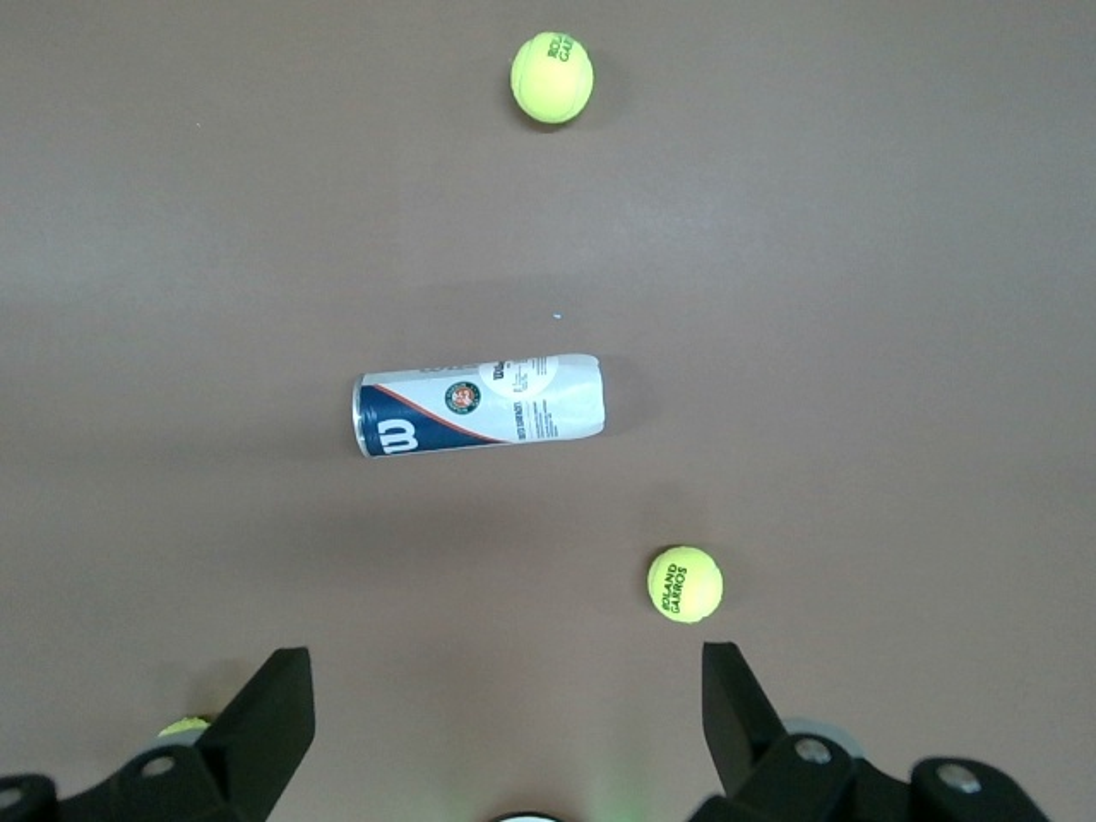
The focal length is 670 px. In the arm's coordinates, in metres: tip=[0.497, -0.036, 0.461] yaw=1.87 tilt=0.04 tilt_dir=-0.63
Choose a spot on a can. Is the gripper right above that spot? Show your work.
Can: pixel (542, 398)
Where the gripper would land: (550, 417)
Error right in the picture ≈ -0.007 m
Error up in the picture ≈ 0.018 m
Picture right, in the arm's axes = (cos(yaw), sin(yaw)) = (cos(1.87), sin(1.87)) = (-0.295, 0.956)
Picture up, in the arm's axes = (-sin(yaw), cos(yaw)) = (-0.956, -0.295)
Move = error right × picture right + error up × picture up = -0.007 × (-0.295, 0.956) + 0.018 × (-0.956, -0.295) = (-0.015, -0.012) m
Target = tip + move = (0.497, -0.036) + (-0.015, -0.012) = (0.482, -0.048) m
Length of the move = √((-0.015)² + (-0.012)²) = 0.019 m
Lined up (within 0.02 m)? 0.019 < 0.02, so yes
